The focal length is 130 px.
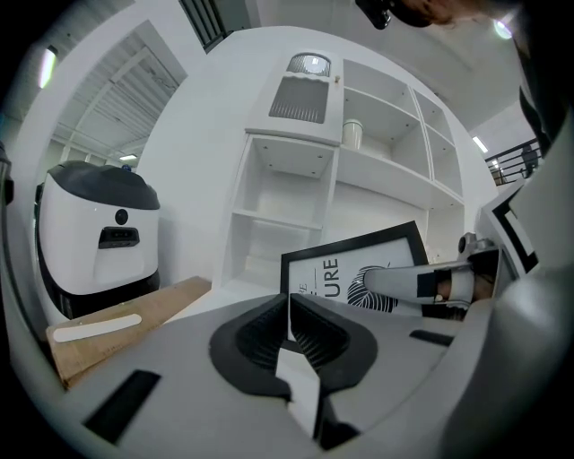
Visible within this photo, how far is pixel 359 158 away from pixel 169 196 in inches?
39.03

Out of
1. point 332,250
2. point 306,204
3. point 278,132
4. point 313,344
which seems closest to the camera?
point 313,344

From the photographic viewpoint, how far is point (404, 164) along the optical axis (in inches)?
19.24

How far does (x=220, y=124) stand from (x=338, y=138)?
0.739 meters

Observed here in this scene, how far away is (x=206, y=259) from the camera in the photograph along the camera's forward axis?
0.638 m

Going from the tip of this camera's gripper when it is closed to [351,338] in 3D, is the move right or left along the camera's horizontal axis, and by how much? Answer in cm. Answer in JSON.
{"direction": "right", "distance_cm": 2.1}

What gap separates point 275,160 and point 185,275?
768 millimetres

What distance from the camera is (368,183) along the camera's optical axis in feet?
1.729

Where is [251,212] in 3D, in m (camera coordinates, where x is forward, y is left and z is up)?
(0.362, 0.095, 0.047)

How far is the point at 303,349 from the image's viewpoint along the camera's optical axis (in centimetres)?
8.5

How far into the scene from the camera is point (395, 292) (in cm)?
9.5

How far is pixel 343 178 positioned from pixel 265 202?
0.365m

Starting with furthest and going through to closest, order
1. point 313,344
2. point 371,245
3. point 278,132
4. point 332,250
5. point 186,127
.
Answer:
point 186,127, point 278,132, point 332,250, point 371,245, point 313,344

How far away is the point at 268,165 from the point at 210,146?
432 mm

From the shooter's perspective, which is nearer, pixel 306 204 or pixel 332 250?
pixel 332 250

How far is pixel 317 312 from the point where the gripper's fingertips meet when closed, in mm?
37

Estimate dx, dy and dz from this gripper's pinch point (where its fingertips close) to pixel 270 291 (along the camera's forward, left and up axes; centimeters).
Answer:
(30.7, 6.0, -15.1)

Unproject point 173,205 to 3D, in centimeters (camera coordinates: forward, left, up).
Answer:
(65.8, 66.5, 13.8)

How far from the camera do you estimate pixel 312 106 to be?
0.349 meters

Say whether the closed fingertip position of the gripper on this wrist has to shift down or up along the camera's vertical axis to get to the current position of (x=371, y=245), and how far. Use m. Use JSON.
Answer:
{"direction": "up", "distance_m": 0.034}

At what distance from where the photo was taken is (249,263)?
582 mm

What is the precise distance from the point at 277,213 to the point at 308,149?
31.2cm

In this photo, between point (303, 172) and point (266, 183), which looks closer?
point (303, 172)

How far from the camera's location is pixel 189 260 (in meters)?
0.643

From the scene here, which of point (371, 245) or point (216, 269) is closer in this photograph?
point (371, 245)

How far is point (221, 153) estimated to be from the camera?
64.7 centimetres

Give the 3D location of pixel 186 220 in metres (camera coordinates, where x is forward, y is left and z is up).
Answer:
(0.650, 0.548, 0.045)
